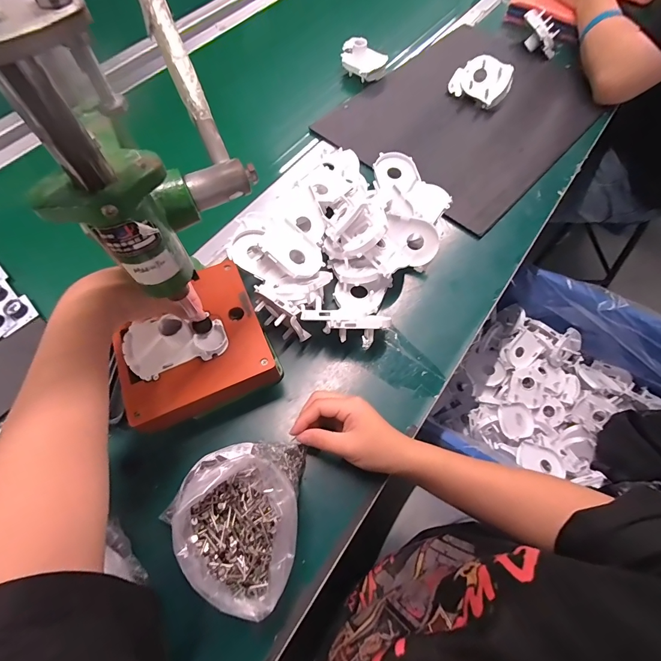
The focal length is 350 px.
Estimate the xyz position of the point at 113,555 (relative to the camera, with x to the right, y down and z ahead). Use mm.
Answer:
(-191, 198, 305)

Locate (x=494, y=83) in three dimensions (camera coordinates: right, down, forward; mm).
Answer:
(286, -431, 605)

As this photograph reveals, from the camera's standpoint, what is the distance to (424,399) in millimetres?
413

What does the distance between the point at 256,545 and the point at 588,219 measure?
0.98 metres

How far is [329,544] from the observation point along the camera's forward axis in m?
0.34

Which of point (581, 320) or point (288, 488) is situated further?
point (581, 320)

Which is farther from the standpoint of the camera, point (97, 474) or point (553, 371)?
point (553, 371)

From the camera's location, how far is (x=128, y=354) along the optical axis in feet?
1.19

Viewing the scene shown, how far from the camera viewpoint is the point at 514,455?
603mm

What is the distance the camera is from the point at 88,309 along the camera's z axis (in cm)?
25.5

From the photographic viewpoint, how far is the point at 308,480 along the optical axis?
37.2cm

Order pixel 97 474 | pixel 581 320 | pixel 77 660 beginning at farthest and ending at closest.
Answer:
pixel 581 320, pixel 97 474, pixel 77 660

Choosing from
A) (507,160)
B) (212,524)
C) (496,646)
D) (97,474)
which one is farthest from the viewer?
(507,160)

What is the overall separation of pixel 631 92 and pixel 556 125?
132 mm

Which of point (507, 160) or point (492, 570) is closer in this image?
point (492, 570)

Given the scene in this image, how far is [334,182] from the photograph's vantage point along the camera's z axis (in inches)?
20.52

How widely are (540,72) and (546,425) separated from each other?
68.6 cm

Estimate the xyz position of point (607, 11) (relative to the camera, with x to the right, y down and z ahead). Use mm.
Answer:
(498, -572, 622)

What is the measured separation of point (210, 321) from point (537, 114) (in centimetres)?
68.1

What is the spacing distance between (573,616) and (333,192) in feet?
1.63

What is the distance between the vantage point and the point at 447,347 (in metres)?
0.45

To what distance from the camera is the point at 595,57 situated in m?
0.63

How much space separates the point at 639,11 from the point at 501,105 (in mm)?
556
